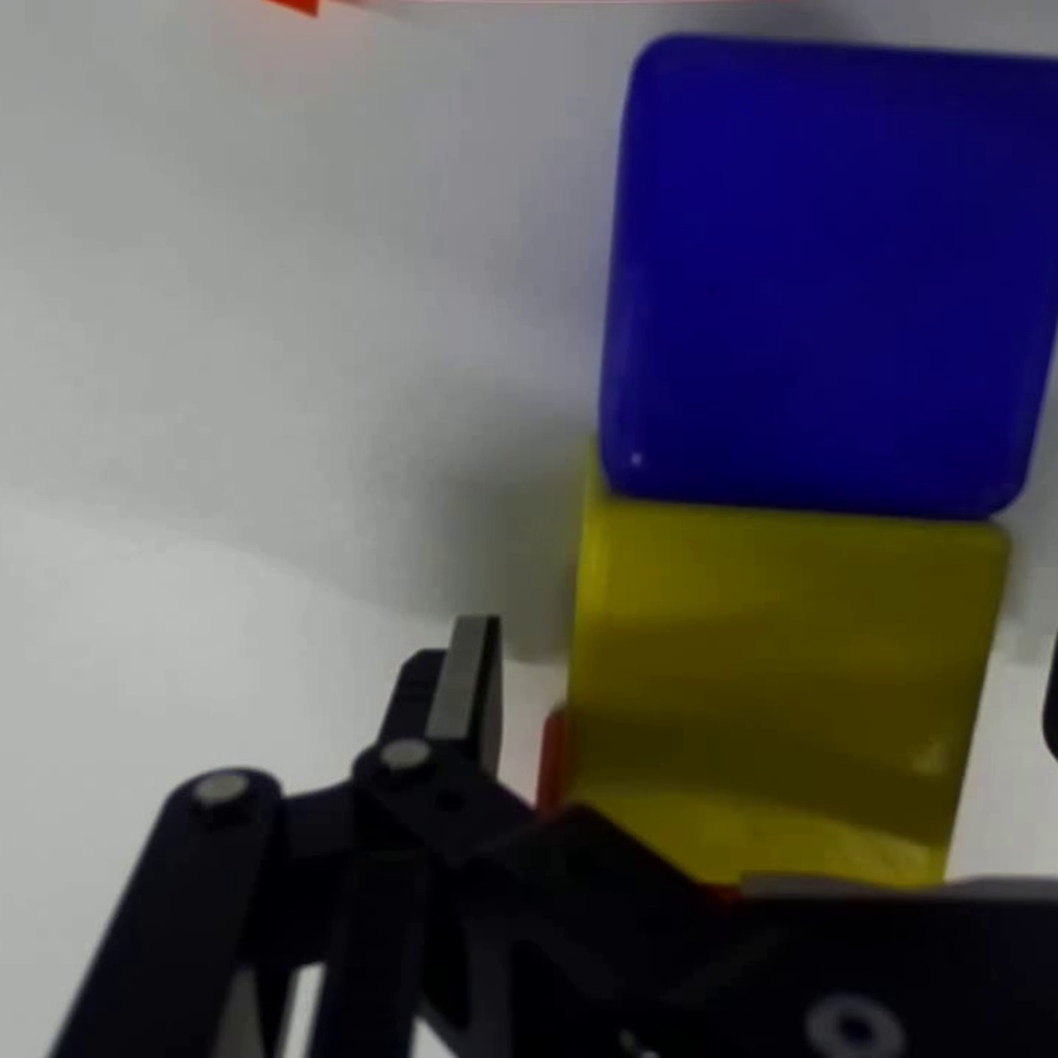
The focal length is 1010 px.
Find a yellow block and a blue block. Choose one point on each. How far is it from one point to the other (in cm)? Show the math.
Yellow block: pixel (782, 626), depth ≈ 11.9 cm
Blue block: pixel (854, 188), depth ≈ 10.5 cm
Gap across the image ≈ 4.7 cm
Depth gap = 11.9 − 10.5 = 1.4 cm
Straight-line distance = √(gap across the image² + depth gap²) = √(4.7² + 1.4²) = 4.9 cm
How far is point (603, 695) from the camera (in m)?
0.122
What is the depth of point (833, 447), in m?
0.113
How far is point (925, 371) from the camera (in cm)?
11.0
